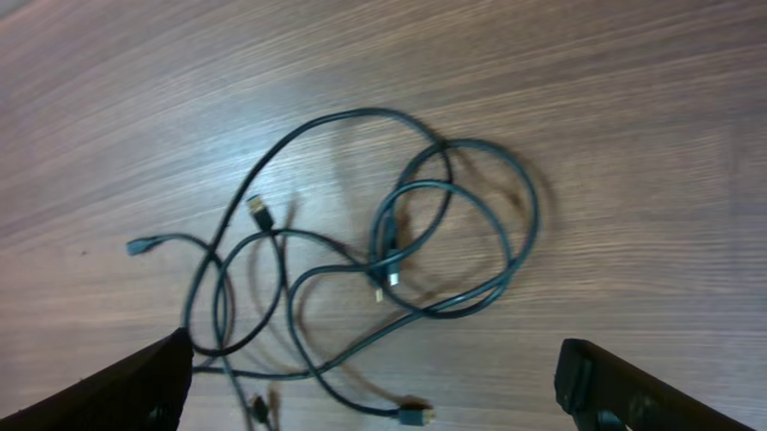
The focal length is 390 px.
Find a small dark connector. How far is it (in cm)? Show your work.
Position in the image: (257, 207)
Endpoints: (251, 198), (270, 230)
Apparent span = √((270 − 251)² + (230 − 198)²) = 37 px
Actual span ≈ 3.5 cm
Depth = focal length × actual span / apparent span = 390 × 3.5 / 37 = 36.9 cm
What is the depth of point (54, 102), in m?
0.446
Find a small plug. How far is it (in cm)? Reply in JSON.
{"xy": [139, 246], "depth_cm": 41.2}
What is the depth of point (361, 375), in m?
0.334
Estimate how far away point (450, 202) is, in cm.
29.5
